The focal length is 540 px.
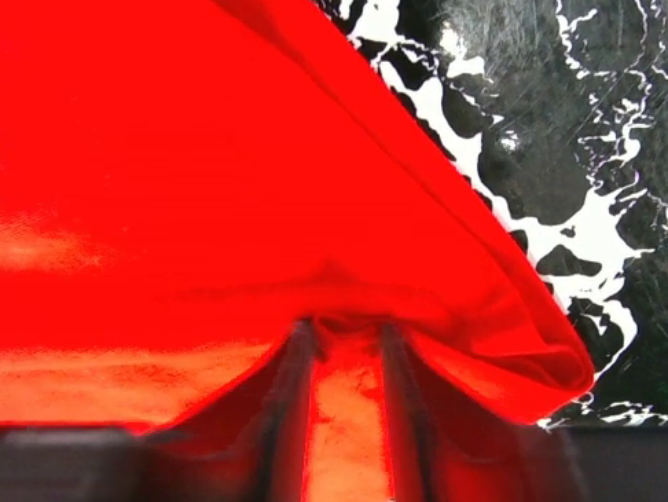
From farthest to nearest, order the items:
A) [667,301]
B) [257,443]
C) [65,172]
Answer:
1. [667,301]
2. [65,172]
3. [257,443]

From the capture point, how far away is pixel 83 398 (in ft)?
0.582

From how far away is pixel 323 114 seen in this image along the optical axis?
11.8 centimetres

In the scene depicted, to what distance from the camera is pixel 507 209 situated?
0.134 meters

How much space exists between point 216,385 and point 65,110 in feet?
0.303

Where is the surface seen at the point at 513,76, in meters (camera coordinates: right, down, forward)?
(0.038, -0.037, 0.114)

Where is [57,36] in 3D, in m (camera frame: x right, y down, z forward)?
(-0.054, -0.042, 0.108)

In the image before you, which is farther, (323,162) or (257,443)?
(323,162)

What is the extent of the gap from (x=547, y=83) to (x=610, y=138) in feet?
0.071

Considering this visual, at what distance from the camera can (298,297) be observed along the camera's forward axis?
0.148 m

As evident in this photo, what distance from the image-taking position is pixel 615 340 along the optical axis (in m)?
0.159

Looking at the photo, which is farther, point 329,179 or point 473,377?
point 473,377

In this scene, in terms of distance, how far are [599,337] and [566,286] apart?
2.5 centimetres

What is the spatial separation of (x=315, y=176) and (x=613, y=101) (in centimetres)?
6.8

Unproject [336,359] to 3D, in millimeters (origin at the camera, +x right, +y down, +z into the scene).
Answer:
(1, 32, 159)

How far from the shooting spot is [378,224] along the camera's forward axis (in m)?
0.134

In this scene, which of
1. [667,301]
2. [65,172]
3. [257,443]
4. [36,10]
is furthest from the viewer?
[667,301]

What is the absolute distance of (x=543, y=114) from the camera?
11.9 centimetres

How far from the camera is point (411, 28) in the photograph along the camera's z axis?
10.9 cm

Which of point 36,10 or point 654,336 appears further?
point 654,336

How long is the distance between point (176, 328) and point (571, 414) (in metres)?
0.134

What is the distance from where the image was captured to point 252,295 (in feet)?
0.485

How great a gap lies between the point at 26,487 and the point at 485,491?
3.4 cm
